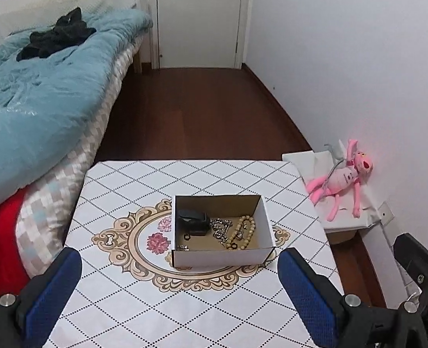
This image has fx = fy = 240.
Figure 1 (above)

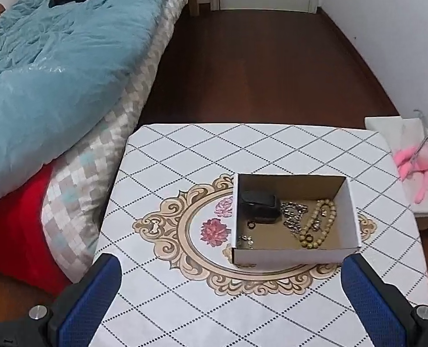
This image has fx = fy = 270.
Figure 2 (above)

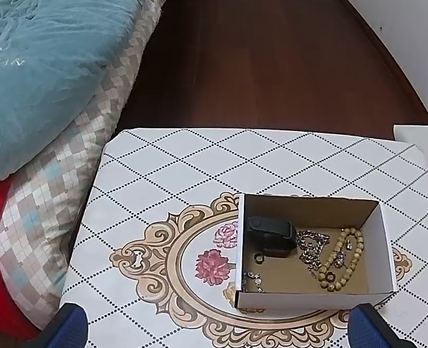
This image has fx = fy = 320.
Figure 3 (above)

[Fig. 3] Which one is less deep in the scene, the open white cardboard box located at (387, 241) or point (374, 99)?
Going with the open white cardboard box located at (387, 241).
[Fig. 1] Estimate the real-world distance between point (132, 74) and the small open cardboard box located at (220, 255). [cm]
That's roughly 217.0 centimeters.
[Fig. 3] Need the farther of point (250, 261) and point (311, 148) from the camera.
Farther: point (311, 148)
